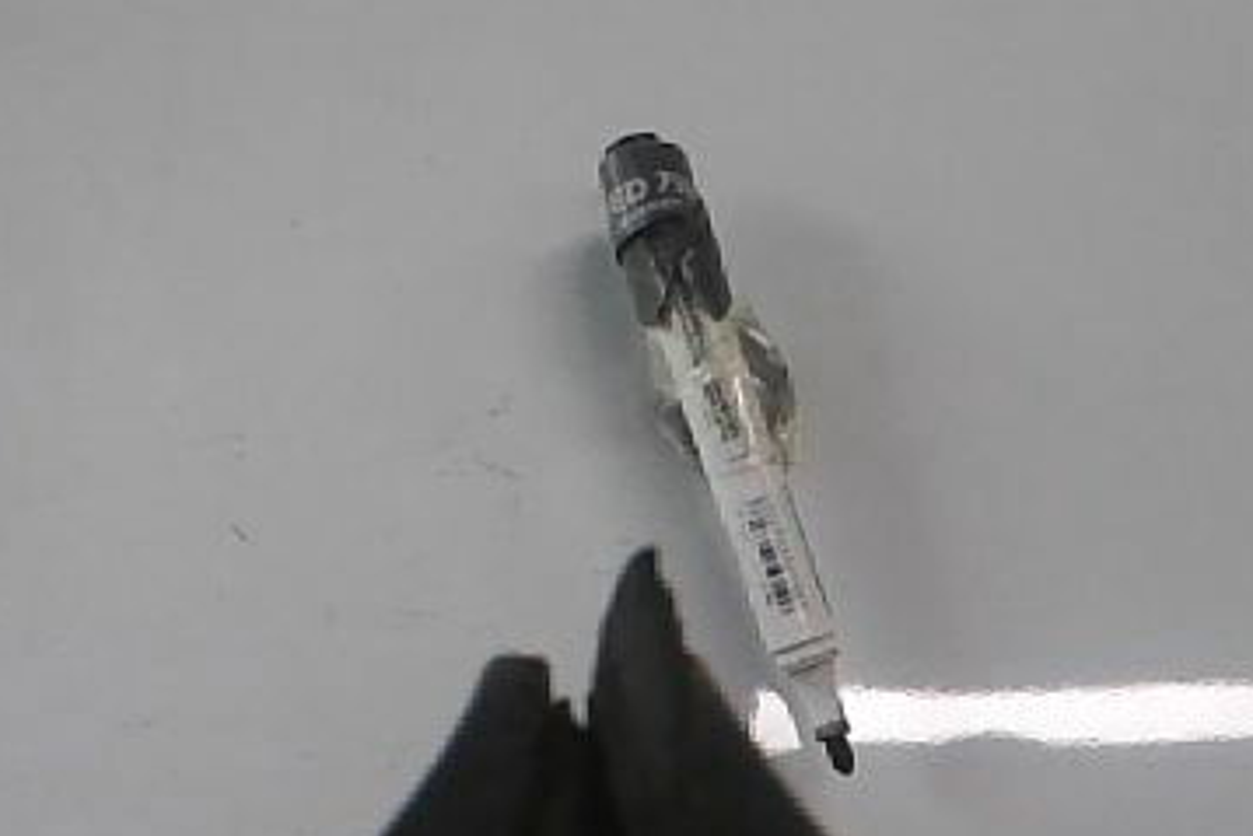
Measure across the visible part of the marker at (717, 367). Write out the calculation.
Real span ≈ 13.6 cm
Endpoints: (645, 135), (845, 772)
Span in pixels = sqrt((845 - 645)^2 + (772 - 135)^2) = 668 px
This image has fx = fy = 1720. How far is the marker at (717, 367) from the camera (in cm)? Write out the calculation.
Depth = focal length * real span / span in pixels = 1720 * 13.6 / 668 = 35.0 cm
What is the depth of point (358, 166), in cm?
39.3
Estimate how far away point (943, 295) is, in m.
0.377
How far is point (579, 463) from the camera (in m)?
0.370
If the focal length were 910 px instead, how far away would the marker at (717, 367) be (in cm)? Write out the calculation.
Depth = focal length * real span / span in pixels = 910 * 13.6 / 668 = 18.5 cm
